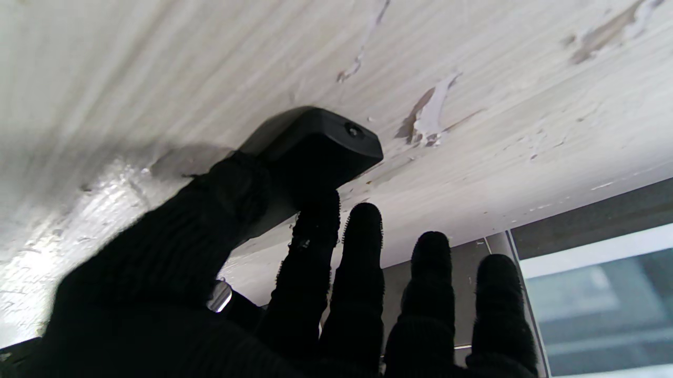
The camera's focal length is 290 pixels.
Operator: Say how far the surface at column 305, row 32 is from the surface at column 266, row 181. Answer in meters. Just the number.
Robot: 0.045
Operator: Find the distance between the surface at column 16, row 161 and the camera. Answer in meters. Just the number.
Robot: 0.083
Operator: At what distance from the camera does the surface at column 174, row 113 appear? Answer in meters. Just the number.
Robot: 0.080
